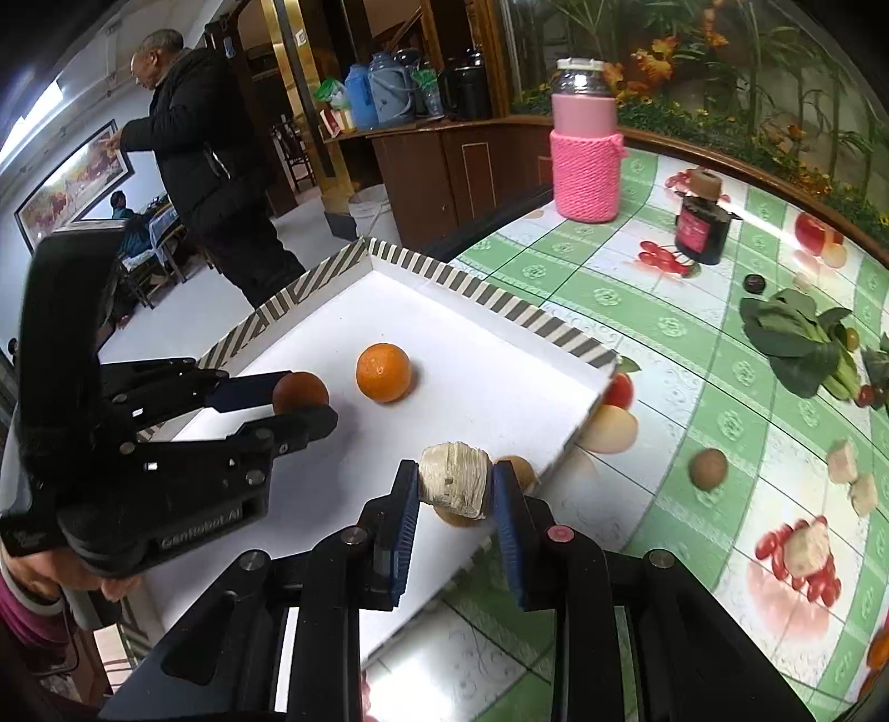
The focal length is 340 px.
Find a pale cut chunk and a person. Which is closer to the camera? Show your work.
Pale cut chunk: pixel (455, 486), depth: about 10.5 cm
Person: pixel (205, 155), depth: about 58.4 cm
Compare the depths: 10.5 < 58.4
Closer: pale cut chunk
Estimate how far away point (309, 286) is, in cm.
24.6
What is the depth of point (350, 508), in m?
0.167
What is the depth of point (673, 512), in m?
0.141
